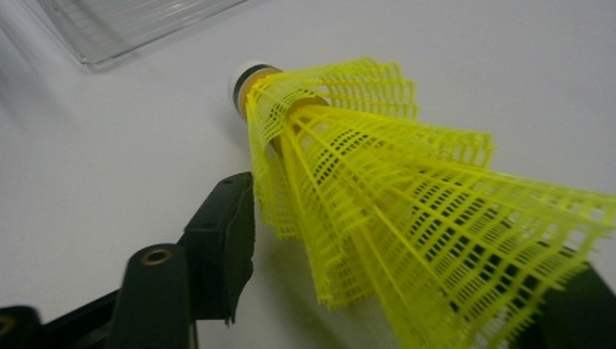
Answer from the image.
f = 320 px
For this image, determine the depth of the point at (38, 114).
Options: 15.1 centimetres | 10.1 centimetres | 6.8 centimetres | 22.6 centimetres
15.1 centimetres
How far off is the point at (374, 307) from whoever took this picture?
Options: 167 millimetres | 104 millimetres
104 millimetres
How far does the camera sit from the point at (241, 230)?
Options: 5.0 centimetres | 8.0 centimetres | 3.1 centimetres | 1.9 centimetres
8.0 centimetres
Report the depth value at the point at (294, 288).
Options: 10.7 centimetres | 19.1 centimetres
10.7 centimetres
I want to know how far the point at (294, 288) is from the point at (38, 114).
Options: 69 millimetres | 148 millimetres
148 millimetres
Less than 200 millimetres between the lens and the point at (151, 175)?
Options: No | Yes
Yes
